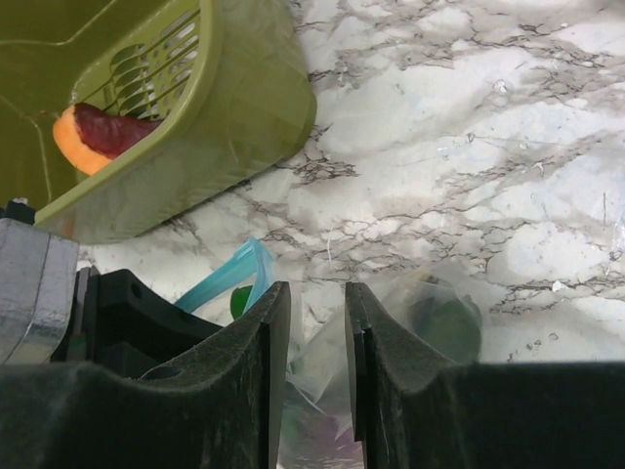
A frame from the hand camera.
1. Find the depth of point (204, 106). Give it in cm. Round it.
around 28 centimeters
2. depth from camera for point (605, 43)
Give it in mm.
around 290 millimeters
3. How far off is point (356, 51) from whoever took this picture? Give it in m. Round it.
around 0.39 meters
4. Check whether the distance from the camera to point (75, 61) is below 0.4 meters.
no
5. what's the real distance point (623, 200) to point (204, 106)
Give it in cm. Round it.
around 29 centimeters
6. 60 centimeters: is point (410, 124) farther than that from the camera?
no
